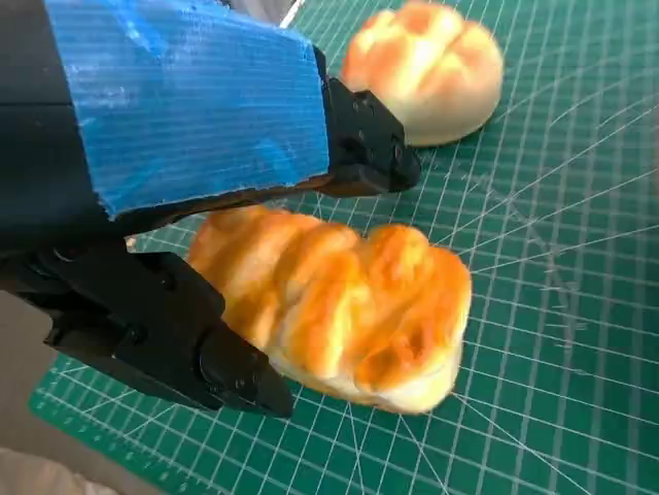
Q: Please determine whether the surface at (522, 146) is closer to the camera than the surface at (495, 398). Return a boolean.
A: false
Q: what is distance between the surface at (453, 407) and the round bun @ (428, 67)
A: 0.139 m
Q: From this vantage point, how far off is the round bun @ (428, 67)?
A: 0.176 m
